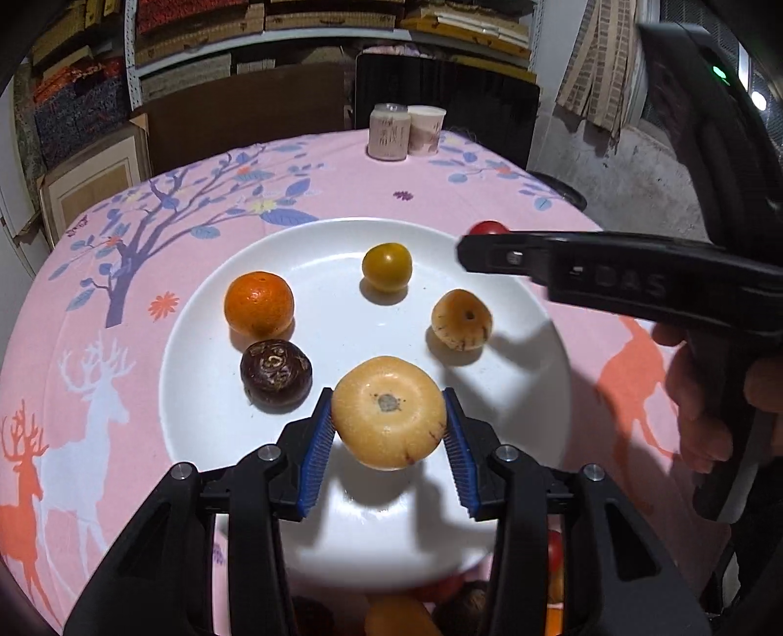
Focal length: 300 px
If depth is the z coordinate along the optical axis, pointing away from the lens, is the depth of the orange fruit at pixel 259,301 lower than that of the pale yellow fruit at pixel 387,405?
no

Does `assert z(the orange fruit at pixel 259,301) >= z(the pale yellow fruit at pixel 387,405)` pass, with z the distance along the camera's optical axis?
yes

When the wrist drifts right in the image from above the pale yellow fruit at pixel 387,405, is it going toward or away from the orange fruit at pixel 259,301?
away from

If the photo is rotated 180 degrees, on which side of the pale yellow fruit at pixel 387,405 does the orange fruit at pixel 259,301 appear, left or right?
right

